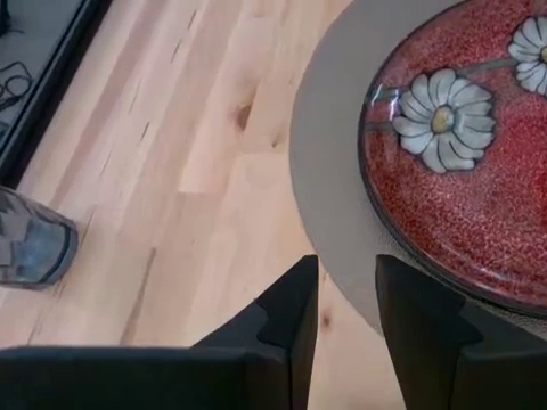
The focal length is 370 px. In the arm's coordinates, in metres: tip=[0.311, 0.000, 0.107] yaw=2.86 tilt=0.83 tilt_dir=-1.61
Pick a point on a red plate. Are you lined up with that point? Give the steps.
Red plate: pixel (539, 160)
Spot straight below the gripper: (383, 327)
Gap right in the picture ≈ 0.096 m
Gap up in the picture ≈ 0.086 m
Picture right, in the arm's axes = (cos(yaw), sin(yaw)) = (cos(2.86), sin(2.86)) = (-0.961, 0.278)
Picture up, in the arm's axes = (-sin(yaw), cos(yaw)) = (-0.278, -0.961)
Move = gap right × picture right + gap up × picture up = 0.096 × (-0.961, 0.278) + 0.086 × (-0.278, -0.961) = (-0.116, -0.056) m
Goal = tip + move = (0.311, 0.000) + (-0.116, -0.056) = (0.195, -0.056) m
Length of the move = √((-0.116)² + (-0.056)²) = 0.129 m
Lined up (within 0.02 m)? 0.129 ≥ 0.02, so no
